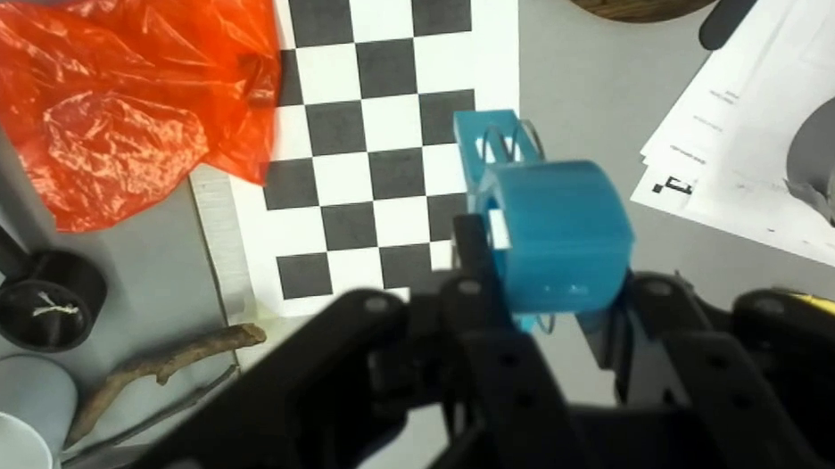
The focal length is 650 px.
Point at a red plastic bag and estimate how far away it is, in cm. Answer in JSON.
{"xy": [127, 75], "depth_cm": 42.0}
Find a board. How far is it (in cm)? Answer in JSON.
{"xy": [396, 15], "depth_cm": 43.6}
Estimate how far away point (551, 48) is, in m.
0.450
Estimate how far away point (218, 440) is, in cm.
8.8
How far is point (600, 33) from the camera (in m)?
0.448
